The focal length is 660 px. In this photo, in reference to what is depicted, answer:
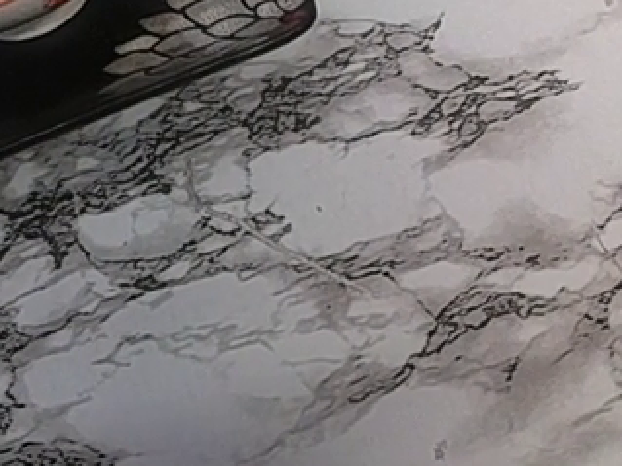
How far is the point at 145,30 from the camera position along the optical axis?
23.1cm

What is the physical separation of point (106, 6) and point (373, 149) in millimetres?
118

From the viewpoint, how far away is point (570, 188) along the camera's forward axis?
0.692 ft

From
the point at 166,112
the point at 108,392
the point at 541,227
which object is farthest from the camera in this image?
the point at 166,112

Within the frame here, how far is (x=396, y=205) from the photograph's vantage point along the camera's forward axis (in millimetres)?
208

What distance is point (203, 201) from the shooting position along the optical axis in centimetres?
20.9

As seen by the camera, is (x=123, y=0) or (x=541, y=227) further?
(x=123, y=0)

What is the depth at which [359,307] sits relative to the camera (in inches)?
7.59

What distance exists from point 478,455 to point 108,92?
162 mm

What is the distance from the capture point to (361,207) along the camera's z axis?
207mm

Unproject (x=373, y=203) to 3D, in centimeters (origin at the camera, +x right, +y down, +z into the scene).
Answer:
(2.0, -0.9, 20.8)

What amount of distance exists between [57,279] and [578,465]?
16.8 cm

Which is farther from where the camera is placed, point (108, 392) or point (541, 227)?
point (541, 227)

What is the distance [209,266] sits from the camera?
0.199 metres

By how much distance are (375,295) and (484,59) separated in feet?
0.340

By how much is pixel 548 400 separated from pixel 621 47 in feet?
0.488

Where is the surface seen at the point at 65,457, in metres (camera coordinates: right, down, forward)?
(-0.071, 0.064, 0.173)

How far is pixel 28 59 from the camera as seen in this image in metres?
0.228

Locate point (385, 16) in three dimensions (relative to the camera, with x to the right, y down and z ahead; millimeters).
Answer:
(29, -84, 245)

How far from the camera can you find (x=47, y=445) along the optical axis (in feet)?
0.573

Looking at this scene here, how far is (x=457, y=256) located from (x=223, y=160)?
3.21 inches

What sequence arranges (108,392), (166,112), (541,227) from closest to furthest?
(108,392) < (541,227) < (166,112)

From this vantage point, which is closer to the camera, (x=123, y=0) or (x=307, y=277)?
(x=307, y=277)
